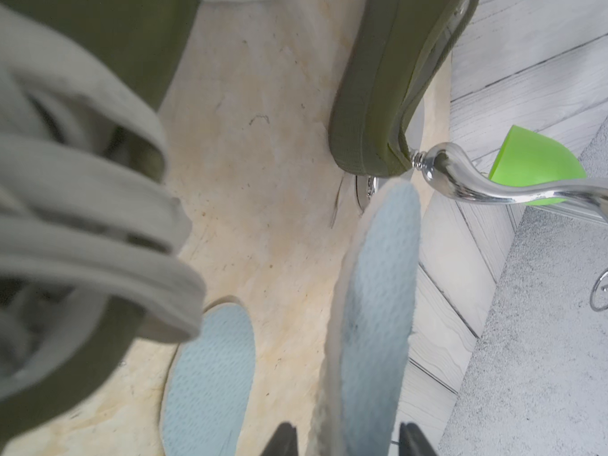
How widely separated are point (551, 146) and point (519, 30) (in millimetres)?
197

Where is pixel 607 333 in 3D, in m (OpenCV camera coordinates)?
(0.573, 0.184, 0.486)

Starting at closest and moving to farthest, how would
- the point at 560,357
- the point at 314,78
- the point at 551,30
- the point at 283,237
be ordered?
the point at 314,78
the point at 283,237
the point at 551,30
the point at 560,357

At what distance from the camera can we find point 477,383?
56.3cm

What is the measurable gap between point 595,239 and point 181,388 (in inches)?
29.39

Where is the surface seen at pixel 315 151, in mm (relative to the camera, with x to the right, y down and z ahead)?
(12, -58, 259)

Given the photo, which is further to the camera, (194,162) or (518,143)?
(518,143)

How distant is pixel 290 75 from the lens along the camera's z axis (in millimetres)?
209

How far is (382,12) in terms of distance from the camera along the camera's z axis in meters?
0.233

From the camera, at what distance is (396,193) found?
90 millimetres

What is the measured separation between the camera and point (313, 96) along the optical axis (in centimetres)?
23.5

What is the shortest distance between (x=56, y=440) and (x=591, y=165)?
2.474ft

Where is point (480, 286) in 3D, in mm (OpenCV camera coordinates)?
(389, 122, 611)

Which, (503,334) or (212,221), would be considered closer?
(212,221)

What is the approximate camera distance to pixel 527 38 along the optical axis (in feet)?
1.401

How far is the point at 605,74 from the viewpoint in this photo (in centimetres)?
42.4

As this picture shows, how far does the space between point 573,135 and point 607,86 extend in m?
0.098

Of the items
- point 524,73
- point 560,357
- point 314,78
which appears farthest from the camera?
point 560,357

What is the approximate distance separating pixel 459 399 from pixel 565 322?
0.254 m

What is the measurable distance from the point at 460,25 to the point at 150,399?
1.083 feet

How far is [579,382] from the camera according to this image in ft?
1.588

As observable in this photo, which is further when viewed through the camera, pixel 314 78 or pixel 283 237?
pixel 283 237

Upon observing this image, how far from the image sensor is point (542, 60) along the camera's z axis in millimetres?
442
